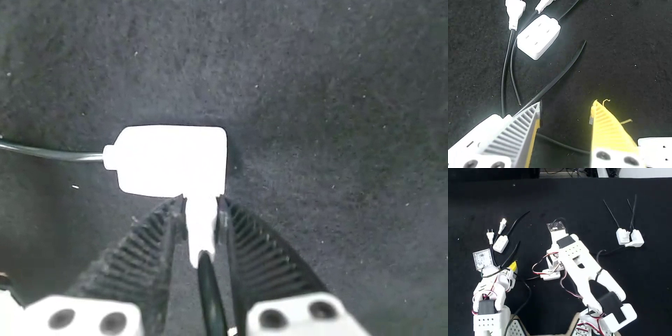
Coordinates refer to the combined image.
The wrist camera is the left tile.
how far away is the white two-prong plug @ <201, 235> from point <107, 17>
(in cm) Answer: 9.5 cm.
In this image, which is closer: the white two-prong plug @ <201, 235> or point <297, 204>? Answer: The white two-prong plug @ <201, 235>.
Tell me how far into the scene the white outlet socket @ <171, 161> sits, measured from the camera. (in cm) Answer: 14.2 cm.
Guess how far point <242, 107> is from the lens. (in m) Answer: 0.144 m.
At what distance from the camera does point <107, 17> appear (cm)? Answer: 12.9 cm.
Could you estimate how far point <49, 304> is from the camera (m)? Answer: 0.076 m.
